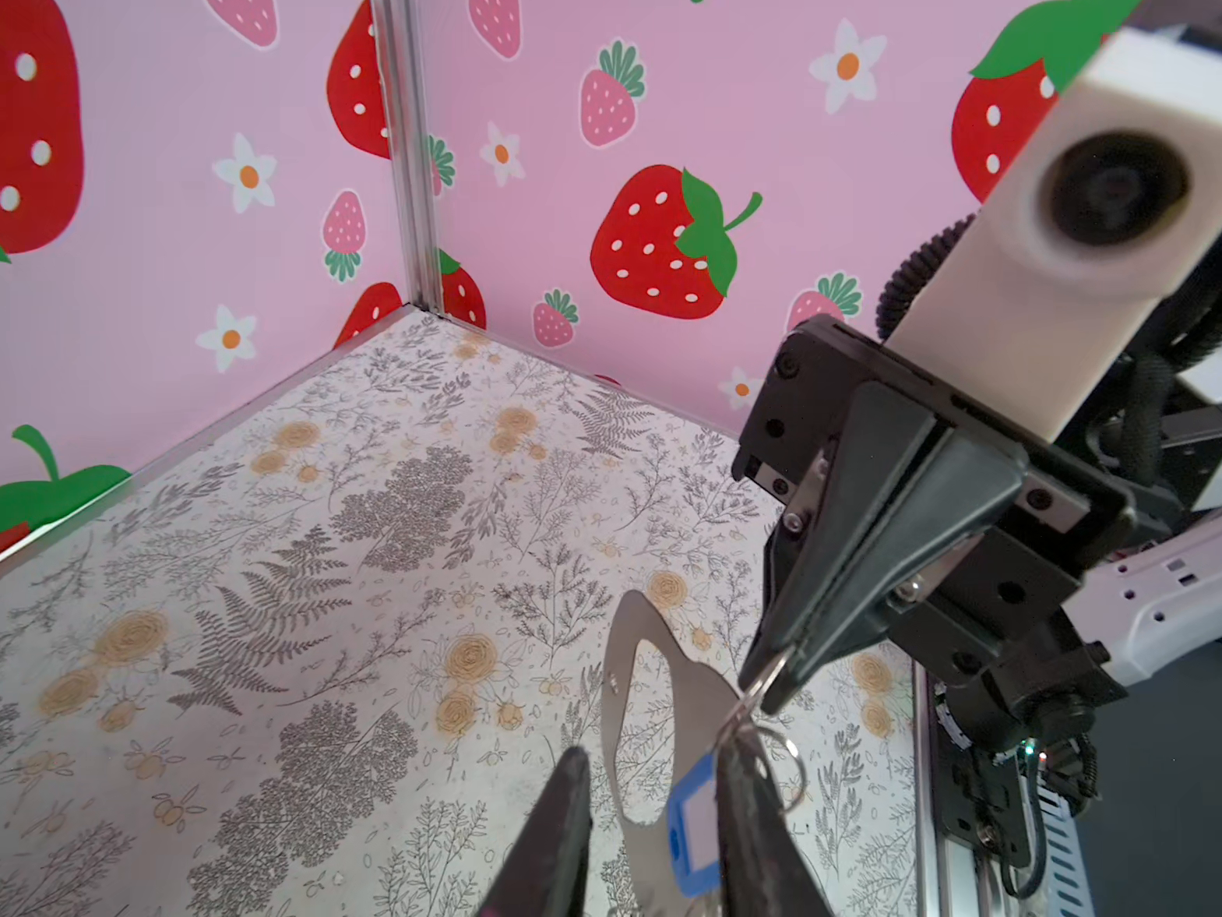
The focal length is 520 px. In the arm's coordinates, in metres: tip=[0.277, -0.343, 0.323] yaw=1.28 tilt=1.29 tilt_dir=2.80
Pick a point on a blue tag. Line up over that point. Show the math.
Blue tag: at (691, 802)
Going straight down, the gripper lands: below the picture
Error right in the picture: about 0.010 m
Error up in the picture: about 0.001 m
Picture right, in the arm's axes = (cos(yaw), sin(yaw)) = (cos(1.28), sin(1.28)) = (0.287, 0.958)
Picture up, in the arm's axes = (-sin(yaw), cos(yaw)) = (-0.958, 0.287)
Move = error right * picture right + error up * picture up = 0.010 * (0.287, 0.958) + 0.001 * (-0.958, 0.287) = (0.002, 0.010) m
Target = tip + move = (0.277, -0.343) + (0.002, 0.010) = (0.279, -0.333) m
Distance to move = sqrt(0.002^2 + 0.010^2) = 0.010 m
Lined up already (within 0.02 m)? 0.010 < 0.02, so yes
